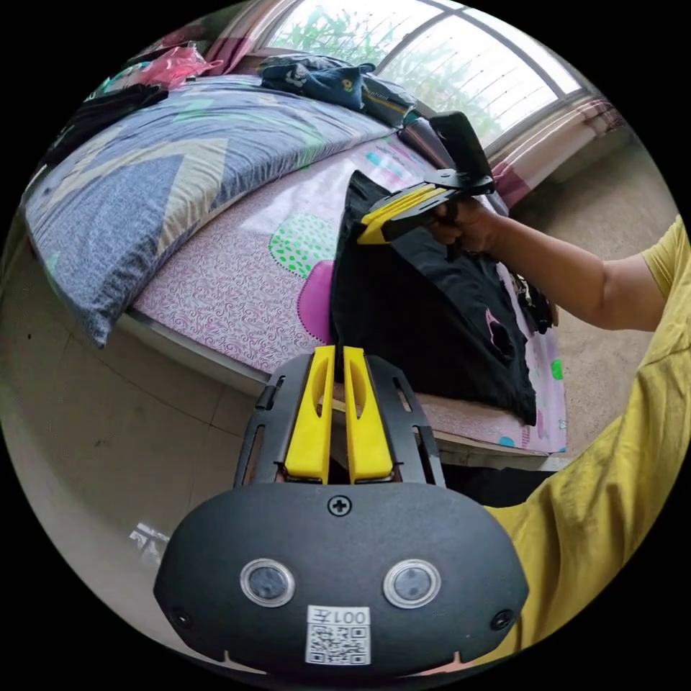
Which sits in front relative to the camera, point <316, 269> or point <506, 210>?
Point <316, 269>.
Which sits in front relative to the camera, point <178, 295> or point <527, 355>?
Point <178, 295>.
Which sits in front relative to the camera, point <219, 321> or point <408, 245>?
Point <219, 321>.
